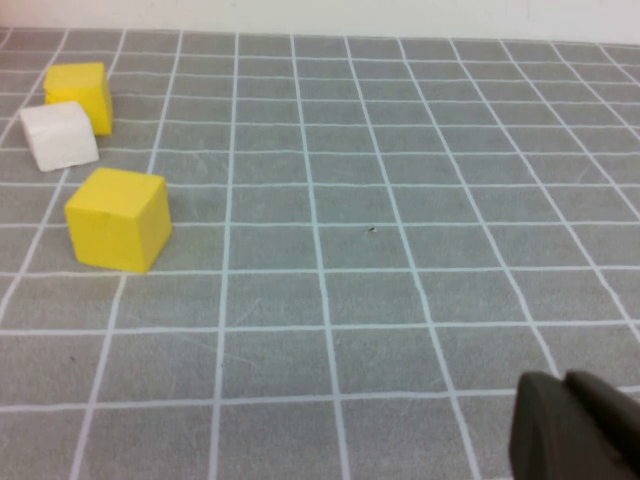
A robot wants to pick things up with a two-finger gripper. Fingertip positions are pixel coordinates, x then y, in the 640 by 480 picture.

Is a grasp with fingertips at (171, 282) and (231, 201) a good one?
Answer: No

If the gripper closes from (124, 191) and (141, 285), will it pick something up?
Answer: Yes

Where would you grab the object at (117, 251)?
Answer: [[123, 286], [182, 201]]

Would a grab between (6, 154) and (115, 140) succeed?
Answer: Yes

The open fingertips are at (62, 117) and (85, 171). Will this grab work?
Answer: No

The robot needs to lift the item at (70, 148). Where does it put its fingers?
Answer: [[16, 149], [105, 139]]

